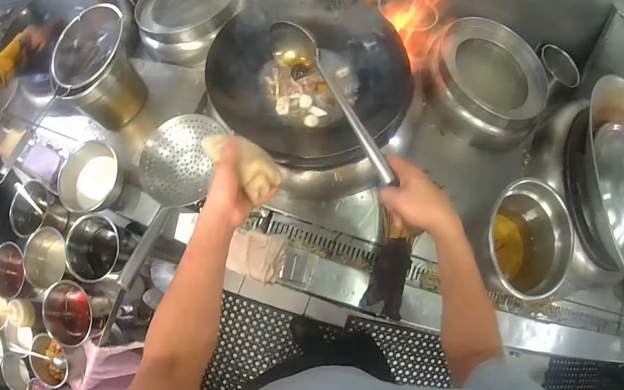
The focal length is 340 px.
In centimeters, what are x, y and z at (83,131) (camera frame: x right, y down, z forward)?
(-67.0, -18.5, 81.7)

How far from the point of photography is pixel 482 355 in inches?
14.21

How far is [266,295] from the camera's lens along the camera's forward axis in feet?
4.535

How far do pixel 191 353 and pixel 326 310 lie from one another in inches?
41.76

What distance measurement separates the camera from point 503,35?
70.5 centimetres

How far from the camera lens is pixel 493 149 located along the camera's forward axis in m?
0.785

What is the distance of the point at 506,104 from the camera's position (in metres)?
0.736

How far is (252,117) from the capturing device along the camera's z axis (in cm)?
72.1

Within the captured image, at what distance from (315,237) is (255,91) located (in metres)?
0.362

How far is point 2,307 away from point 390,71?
1.155 m

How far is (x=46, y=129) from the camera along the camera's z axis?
0.866 meters

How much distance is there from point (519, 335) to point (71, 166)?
116.4 centimetres

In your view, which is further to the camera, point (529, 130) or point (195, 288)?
point (529, 130)

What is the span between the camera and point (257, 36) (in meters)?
0.720

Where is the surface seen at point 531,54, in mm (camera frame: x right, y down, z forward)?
(615, -353, 710)

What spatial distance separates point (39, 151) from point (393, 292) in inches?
38.46

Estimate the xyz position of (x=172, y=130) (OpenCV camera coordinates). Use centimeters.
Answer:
(-33.8, -15.7, 76.5)

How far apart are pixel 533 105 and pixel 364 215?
54.7 centimetres

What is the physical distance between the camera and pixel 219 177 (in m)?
0.483
